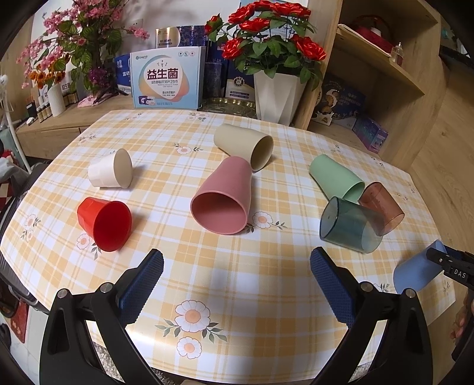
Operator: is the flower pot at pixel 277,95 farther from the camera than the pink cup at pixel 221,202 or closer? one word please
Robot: Farther
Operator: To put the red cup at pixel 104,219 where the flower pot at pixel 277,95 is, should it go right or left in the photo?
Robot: Right
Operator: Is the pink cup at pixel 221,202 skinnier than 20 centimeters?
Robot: Yes
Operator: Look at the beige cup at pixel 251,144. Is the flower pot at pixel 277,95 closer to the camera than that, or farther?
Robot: Farther
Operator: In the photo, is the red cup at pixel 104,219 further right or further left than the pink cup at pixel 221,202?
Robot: Left
